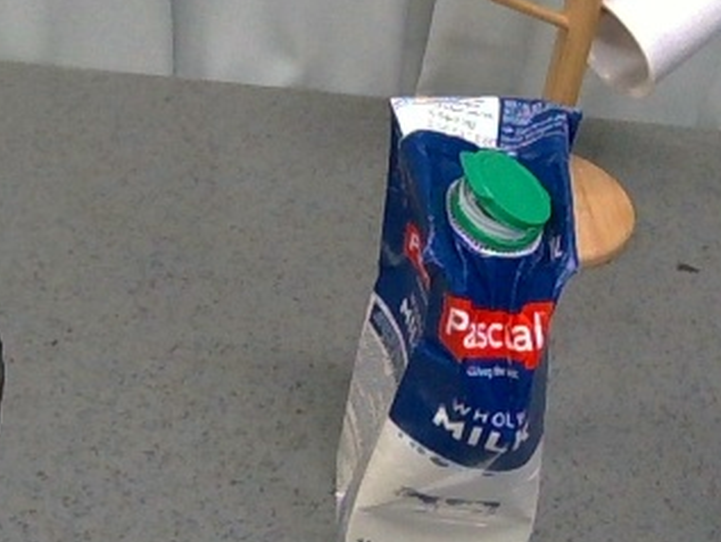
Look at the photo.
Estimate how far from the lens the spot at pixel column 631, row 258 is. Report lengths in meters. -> About 0.597 meters.
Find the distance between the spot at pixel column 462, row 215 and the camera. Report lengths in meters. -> The depth is 0.288 meters.
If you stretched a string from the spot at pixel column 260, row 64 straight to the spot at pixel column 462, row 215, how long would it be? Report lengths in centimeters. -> Best guess: 46.8 centimeters.
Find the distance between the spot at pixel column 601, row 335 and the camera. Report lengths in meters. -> 0.535 meters, roughly.
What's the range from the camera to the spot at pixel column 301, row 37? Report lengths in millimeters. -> I'd estimate 697 millimeters.
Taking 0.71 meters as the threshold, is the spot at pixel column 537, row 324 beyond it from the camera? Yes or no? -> No
